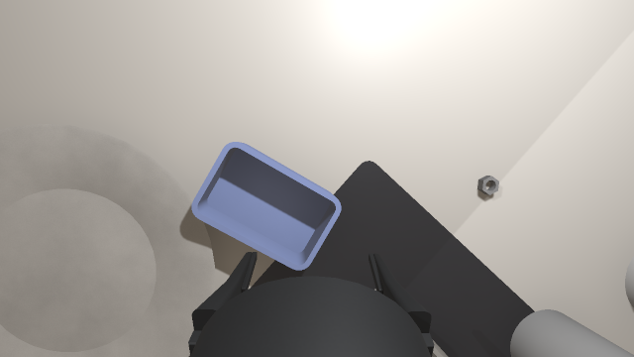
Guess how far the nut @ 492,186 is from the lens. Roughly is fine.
About 31cm.
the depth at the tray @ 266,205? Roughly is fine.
About 29cm.
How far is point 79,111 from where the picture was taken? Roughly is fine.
About 27cm.
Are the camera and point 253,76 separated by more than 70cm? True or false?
False.
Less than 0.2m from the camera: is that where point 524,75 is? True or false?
False.
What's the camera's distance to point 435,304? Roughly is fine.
About 32cm.
